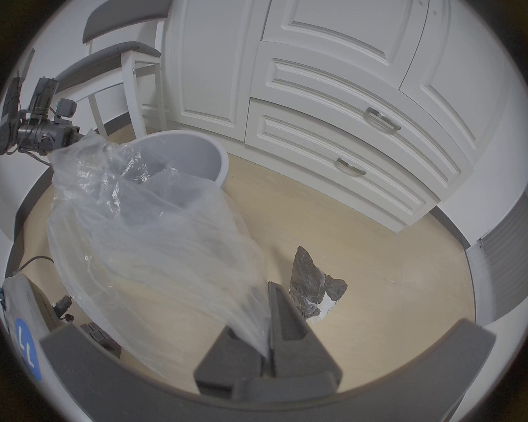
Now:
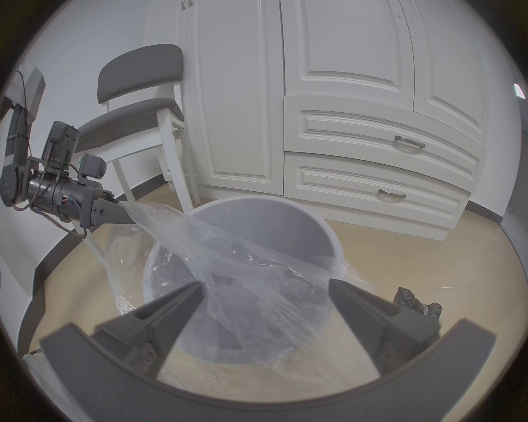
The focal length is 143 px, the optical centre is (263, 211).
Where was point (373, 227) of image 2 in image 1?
[327, 194]
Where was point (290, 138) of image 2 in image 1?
[258, 84]
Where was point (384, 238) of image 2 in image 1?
[333, 208]
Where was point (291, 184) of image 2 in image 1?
[253, 132]
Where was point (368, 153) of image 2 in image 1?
[334, 117]
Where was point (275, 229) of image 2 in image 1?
[201, 165]
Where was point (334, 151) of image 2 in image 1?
[299, 106]
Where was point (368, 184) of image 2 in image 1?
[329, 150]
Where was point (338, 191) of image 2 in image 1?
[298, 149]
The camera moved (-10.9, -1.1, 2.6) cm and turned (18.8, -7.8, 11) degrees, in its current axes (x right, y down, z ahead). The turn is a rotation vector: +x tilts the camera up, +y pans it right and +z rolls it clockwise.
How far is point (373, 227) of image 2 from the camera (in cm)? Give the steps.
Same point in image 1: (327, 194)
Lens distortion: too large to triangulate
Depth by eye: about 49.1 cm
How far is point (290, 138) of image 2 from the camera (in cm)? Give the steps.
Same point in image 1: (258, 84)
Lens distortion: too large to triangulate
Depth by eye: about 42.8 cm
